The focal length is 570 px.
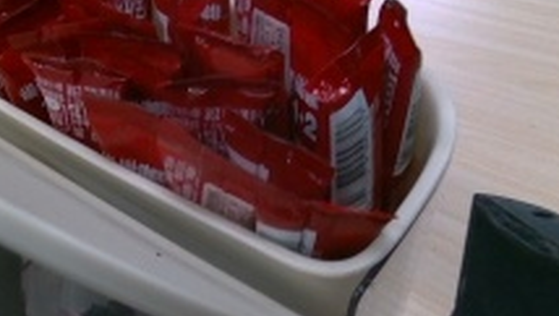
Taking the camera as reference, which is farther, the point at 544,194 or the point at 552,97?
the point at 552,97

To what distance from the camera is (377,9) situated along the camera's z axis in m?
0.144

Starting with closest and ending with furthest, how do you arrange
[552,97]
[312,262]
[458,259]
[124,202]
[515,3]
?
[312,262] → [124,202] → [458,259] → [552,97] → [515,3]

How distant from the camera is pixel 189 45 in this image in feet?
0.480

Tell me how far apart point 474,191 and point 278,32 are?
185 mm

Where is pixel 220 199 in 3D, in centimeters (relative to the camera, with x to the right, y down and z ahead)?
(-1.3, 0.9, 11.9)

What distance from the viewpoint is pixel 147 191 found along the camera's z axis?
12.5 cm

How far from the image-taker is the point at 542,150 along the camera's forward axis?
32.4 centimetres

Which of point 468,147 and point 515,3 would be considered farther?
point 515,3

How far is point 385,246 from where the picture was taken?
4.40 inches

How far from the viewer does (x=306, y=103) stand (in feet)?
0.478

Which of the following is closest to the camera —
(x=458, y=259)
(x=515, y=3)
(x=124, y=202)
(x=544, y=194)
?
(x=124, y=202)

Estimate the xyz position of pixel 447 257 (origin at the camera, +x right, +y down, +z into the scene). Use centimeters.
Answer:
(7.6, 4.6, 27.5)

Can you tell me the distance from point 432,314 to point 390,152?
0.132m

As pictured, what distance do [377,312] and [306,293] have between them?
29 millimetres

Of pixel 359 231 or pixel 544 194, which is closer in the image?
pixel 359 231

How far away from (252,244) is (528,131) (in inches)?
10.37

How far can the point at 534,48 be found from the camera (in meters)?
0.391

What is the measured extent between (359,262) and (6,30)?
0.114m

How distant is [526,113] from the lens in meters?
0.346

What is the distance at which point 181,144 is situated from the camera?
0.118m

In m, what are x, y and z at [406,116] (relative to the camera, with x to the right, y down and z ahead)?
(0.029, -0.009, 0.139)

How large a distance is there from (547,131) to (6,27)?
286 millimetres
